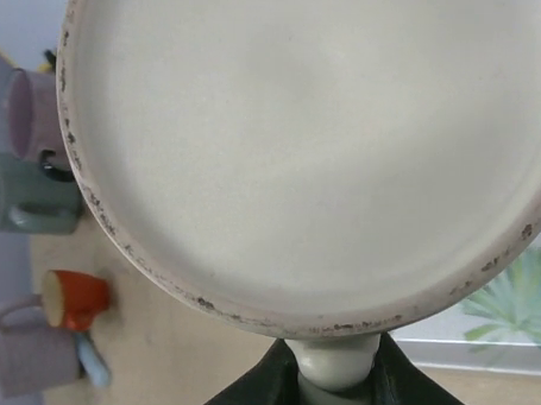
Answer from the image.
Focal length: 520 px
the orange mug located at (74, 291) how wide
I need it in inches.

roughly 2.8 in

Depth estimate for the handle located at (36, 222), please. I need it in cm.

roughly 57.3 cm

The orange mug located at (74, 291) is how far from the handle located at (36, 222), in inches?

roughly 3.7 in

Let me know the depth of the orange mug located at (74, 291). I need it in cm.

roughly 55.4 cm

